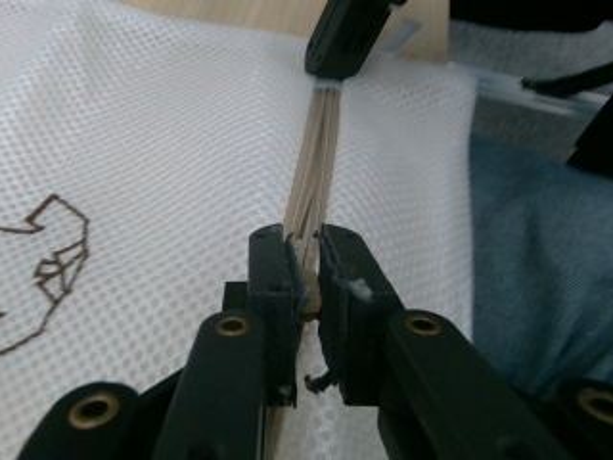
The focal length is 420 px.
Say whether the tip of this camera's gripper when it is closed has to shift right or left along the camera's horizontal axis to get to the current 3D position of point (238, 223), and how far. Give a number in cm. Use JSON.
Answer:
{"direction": "left", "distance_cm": 2.6}

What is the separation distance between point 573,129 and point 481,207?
1.178 m

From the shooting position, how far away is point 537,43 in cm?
135.2

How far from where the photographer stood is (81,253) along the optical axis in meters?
0.147

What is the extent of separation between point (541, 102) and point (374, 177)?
1.267 metres

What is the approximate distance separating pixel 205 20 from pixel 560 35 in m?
1.527

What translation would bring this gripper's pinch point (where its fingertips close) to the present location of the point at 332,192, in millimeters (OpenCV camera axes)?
(11, -22, 55)

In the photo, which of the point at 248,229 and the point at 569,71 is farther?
the point at 569,71

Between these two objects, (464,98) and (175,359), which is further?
(464,98)

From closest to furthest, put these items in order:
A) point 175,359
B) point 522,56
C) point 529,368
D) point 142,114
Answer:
point 175,359 < point 142,114 < point 529,368 < point 522,56

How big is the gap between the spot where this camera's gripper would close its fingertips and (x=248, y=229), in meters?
0.052

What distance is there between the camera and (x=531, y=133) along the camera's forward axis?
117.7cm

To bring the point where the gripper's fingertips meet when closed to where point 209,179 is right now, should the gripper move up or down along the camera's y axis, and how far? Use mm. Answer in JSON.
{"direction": "up", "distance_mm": 29}

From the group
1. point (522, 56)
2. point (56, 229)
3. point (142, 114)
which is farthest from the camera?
point (522, 56)

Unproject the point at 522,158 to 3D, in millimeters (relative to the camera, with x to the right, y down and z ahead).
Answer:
(134, -45, 273)

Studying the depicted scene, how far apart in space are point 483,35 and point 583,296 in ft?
4.368

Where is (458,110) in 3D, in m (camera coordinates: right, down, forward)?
(0.070, -0.055, 0.199)

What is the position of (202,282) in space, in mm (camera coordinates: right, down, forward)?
(-38, 19, 146)

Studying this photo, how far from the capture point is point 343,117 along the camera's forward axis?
191 millimetres

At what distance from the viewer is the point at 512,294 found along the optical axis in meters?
0.237

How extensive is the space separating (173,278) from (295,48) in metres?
0.134

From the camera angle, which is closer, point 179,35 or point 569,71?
point 179,35

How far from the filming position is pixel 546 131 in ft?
3.901

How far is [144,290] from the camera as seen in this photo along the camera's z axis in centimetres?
14.4

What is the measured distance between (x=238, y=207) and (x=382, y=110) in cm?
8.3

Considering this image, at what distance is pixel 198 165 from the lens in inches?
6.86

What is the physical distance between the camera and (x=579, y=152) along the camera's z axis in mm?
403
